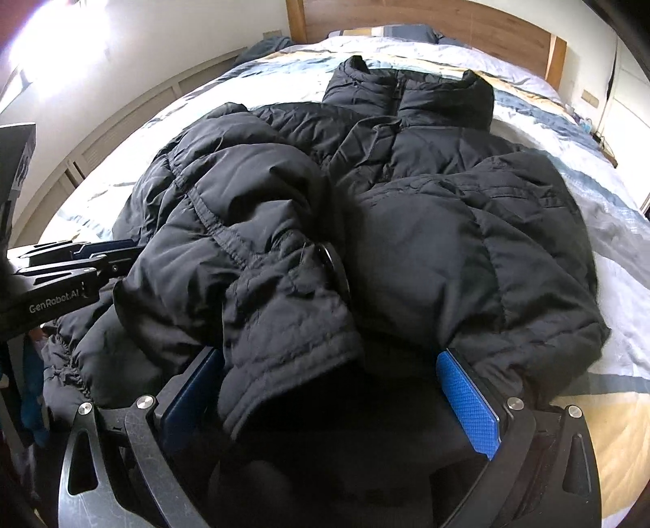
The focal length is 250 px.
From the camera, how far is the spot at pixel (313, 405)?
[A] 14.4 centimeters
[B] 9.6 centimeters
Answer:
B
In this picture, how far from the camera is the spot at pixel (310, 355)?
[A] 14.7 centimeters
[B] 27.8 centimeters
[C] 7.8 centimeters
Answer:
C
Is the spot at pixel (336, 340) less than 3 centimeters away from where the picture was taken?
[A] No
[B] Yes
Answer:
A
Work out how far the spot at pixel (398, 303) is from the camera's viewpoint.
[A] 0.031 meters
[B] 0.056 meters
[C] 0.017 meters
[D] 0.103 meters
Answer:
D
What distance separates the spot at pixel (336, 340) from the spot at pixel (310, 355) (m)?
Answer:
0.010 meters
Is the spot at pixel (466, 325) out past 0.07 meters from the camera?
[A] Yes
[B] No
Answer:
A
